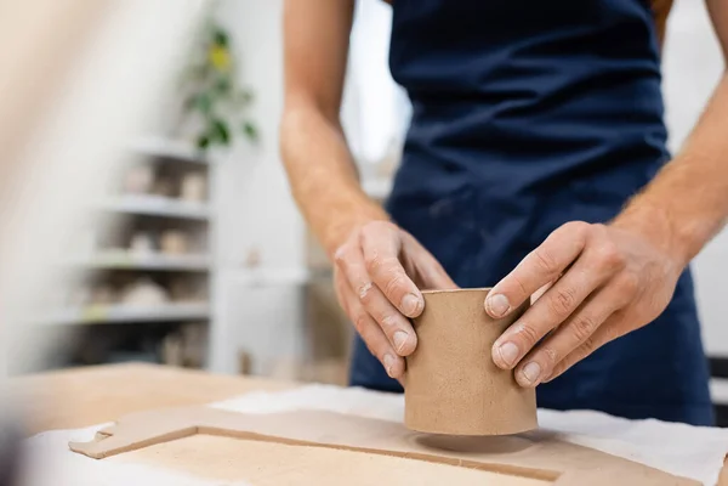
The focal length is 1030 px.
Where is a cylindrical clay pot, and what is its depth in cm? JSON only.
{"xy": [462, 371], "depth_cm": 68.7}
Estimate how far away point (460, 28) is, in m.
0.938
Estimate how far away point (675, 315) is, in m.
0.871
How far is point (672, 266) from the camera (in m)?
0.731
